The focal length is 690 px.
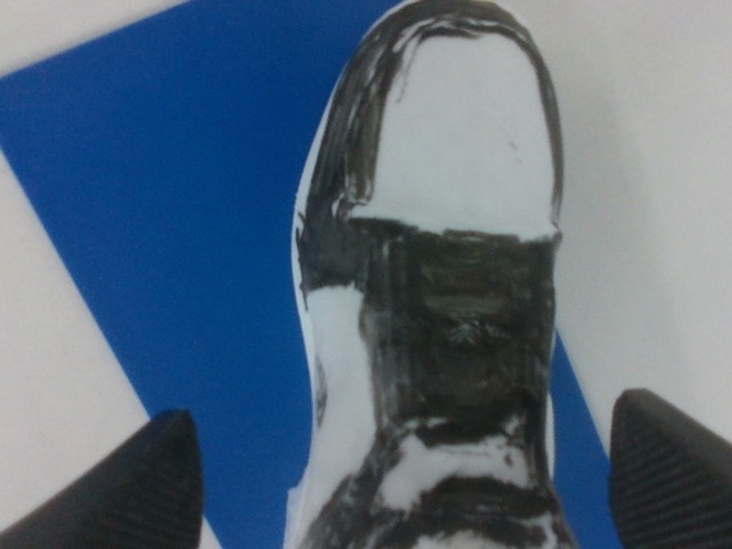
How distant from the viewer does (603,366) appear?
177 mm

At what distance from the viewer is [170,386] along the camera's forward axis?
159 millimetres

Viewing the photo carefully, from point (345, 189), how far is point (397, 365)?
0.031m

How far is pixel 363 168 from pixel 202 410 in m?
0.077

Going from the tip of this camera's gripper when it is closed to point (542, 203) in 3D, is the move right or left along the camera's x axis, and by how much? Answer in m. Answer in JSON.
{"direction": "right", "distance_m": 0.024}

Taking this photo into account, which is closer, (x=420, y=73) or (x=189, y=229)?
(x=420, y=73)

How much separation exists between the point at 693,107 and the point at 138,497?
0.503 ft

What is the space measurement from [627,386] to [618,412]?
6.5 centimetres

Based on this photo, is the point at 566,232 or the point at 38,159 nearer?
the point at 38,159

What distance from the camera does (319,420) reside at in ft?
0.388

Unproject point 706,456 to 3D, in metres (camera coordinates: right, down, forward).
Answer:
(0.045, 0.024, 0.090)

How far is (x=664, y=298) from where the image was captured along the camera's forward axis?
0.176m

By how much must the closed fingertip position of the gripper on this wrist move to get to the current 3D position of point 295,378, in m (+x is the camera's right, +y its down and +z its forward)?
(-0.026, -0.005, 0.045)

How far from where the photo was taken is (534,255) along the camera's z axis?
128mm

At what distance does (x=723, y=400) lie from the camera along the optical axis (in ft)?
0.604

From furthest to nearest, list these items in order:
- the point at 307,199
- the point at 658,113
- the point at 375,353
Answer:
the point at 658,113 → the point at 307,199 → the point at 375,353

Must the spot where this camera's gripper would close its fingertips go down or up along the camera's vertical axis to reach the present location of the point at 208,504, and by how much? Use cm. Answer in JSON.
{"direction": "down", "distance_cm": 2.5}

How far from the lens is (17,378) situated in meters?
0.153

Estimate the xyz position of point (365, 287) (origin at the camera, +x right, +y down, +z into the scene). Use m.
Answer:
(0.000, 0.002, 0.114)

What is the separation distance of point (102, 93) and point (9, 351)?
2.29 inches

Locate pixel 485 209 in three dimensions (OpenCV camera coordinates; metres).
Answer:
(0.020, -0.011, 0.117)

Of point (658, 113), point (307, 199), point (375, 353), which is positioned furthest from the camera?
point (658, 113)

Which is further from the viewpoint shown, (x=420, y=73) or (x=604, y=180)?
(x=604, y=180)

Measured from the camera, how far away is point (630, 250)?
0.567ft

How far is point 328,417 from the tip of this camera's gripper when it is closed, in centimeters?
1.7

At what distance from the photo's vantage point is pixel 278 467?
6.54 inches

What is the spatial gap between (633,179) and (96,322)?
0.430 feet
